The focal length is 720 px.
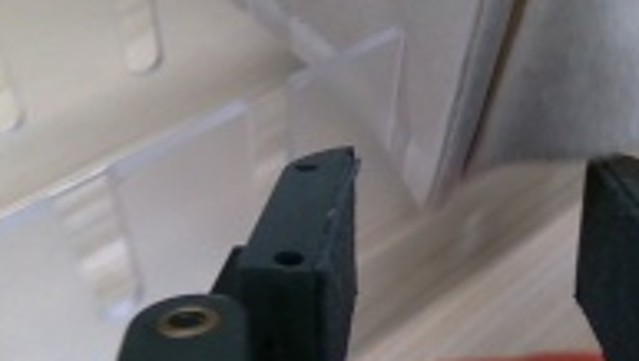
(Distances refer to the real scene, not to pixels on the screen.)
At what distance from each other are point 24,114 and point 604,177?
5.89 inches

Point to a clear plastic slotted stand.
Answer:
(134, 130)

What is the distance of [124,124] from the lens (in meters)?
0.21

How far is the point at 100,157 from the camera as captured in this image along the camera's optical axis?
8.56 inches

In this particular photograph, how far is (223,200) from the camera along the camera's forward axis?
6.12 inches

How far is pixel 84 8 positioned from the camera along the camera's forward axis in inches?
7.26

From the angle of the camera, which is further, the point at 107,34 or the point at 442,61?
the point at 107,34

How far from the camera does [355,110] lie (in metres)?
0.16

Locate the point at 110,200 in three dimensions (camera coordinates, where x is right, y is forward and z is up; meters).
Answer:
(-0.037, 0.137, -0.004)

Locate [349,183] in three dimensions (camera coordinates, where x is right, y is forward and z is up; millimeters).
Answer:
(5, 103, -1)

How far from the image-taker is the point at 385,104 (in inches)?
6.53

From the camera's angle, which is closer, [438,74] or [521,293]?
[438,74]

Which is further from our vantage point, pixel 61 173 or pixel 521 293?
pixel 61 173

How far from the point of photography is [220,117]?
0.14 m

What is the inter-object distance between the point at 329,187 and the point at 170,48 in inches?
4.74

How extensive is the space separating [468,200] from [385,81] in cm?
6.6

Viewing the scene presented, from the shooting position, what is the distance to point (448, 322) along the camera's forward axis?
0.614 feet

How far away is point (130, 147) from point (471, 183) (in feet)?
0.33
